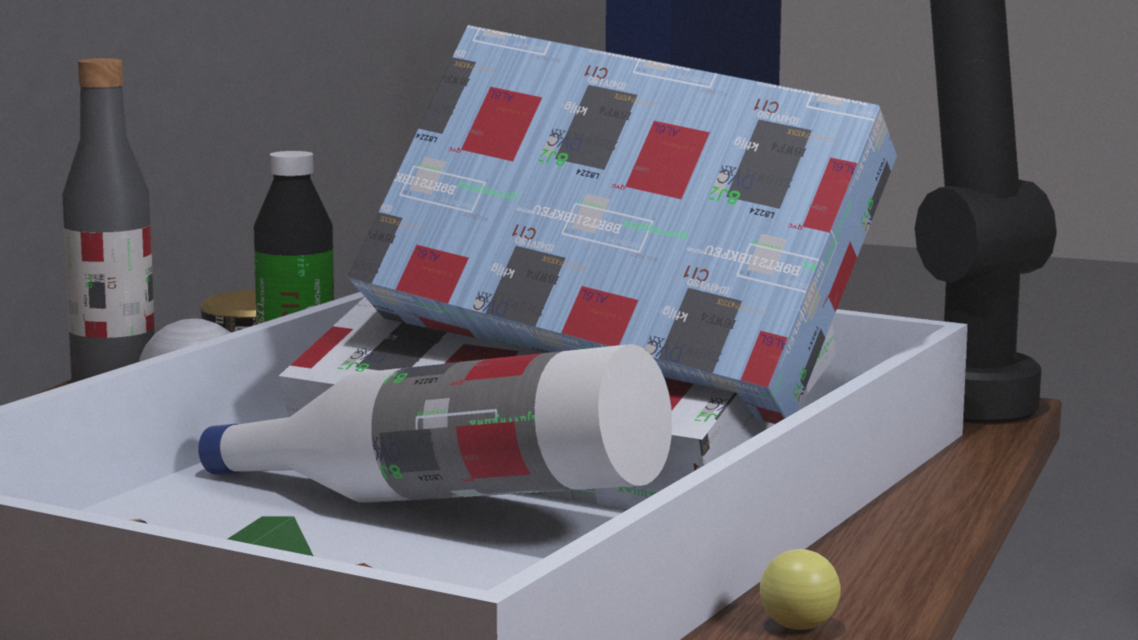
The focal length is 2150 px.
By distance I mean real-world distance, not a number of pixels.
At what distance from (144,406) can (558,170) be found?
28.7 cm

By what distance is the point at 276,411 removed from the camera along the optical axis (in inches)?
55.21

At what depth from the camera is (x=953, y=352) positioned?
54.38 inches

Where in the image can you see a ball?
[800, 589]

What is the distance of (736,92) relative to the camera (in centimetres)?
129.5

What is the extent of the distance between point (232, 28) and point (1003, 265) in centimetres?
318.5

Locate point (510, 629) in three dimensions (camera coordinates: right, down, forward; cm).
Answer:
(-2.5, 13.0, 90.1)

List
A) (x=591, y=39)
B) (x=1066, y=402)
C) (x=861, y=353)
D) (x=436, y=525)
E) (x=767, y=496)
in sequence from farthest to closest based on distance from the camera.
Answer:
(x=591, y=39) → (x=1066, y=402) → (x=861, y=353) → (x=436, y=525) → (x=767, y=496)

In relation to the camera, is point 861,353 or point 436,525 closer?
point 436,525

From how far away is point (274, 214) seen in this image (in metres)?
1.493

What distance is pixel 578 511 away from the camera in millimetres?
1244

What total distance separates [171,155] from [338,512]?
317.5 cm

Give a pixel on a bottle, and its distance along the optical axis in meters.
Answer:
[106,233], 1.490 meters

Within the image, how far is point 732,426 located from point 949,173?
0.312 metres

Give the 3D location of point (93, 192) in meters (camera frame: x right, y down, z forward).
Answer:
(-0.329, -0.088, 1.485)

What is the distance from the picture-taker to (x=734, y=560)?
1.104m

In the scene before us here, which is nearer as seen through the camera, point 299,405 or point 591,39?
point 299,405

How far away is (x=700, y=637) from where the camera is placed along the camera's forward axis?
41.64 inches

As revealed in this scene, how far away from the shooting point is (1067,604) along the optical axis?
123.56 inches
